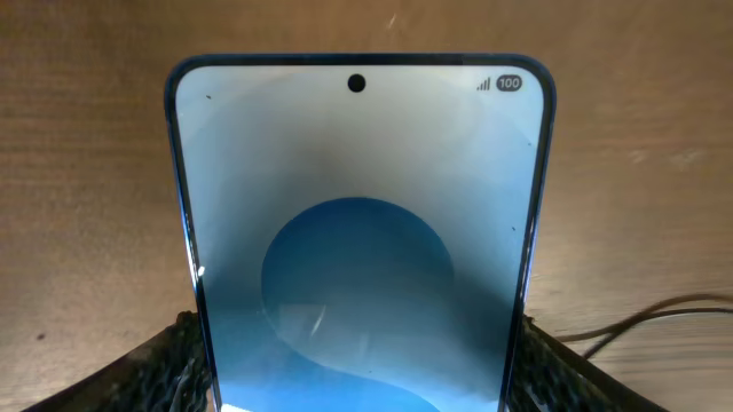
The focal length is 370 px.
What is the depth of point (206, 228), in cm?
7.9
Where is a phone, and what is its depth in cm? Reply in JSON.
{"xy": [360, 159], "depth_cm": 7.4}
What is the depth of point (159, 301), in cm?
21.6
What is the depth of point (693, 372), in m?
0.285
